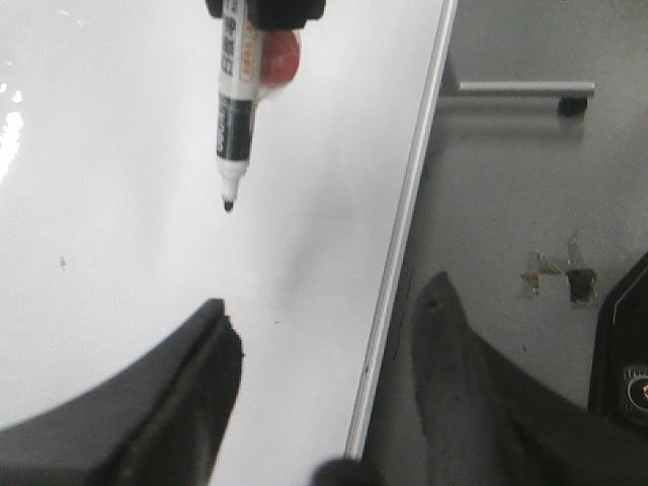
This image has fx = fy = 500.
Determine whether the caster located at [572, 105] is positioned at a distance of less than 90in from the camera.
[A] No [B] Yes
B
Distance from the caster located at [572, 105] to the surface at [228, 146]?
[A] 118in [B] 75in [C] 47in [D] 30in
C
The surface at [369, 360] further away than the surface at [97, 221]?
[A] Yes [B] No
A
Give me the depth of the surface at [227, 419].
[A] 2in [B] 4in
B
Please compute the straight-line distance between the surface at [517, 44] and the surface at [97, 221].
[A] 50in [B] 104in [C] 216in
A
